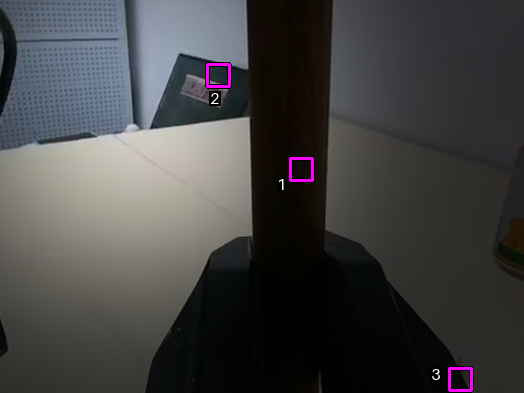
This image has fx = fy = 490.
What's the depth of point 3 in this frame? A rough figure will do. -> Approximately 6 cm
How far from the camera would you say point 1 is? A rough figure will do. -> Approximately 8 cm
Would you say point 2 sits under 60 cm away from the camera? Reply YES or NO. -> NO
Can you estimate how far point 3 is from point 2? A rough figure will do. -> Approximately 113 cm
